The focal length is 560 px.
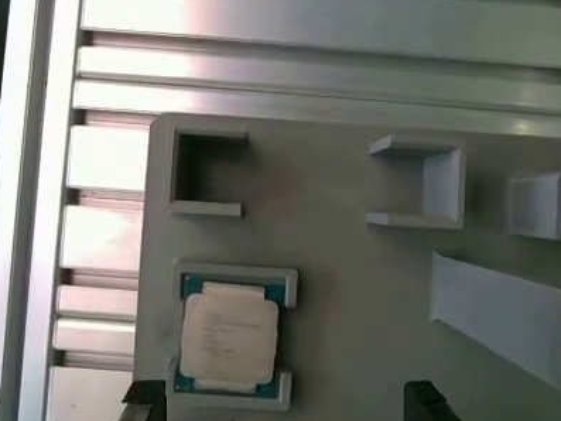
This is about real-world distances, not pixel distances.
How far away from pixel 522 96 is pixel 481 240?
0.08 m

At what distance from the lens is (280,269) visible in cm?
26.3

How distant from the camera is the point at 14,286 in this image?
273mm

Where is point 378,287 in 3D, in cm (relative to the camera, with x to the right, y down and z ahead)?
(4.7, 3.7, 27.8)

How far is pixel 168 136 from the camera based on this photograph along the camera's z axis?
9.12 inches

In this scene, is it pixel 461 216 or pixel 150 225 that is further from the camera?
pixel 150 225

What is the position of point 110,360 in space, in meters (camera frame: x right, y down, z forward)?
(-0.084, 0.074, 0.279)

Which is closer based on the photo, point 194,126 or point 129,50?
point 194,126

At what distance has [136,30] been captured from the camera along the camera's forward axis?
27.4cm

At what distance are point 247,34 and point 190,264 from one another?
11.8cm

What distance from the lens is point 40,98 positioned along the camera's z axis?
27.4cm

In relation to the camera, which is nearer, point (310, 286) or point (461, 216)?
point (461, 216)

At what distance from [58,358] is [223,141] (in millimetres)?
136

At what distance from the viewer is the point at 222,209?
23.4 cm

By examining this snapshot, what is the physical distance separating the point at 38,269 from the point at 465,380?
0.22 metres

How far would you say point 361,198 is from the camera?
0.28 m

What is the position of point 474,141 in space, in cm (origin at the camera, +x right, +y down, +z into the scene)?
(9.5, -3.4, 28.0)

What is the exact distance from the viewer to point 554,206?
24.3 centimetres

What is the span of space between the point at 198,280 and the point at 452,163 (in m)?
0.12

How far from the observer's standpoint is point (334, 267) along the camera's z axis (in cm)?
27.6
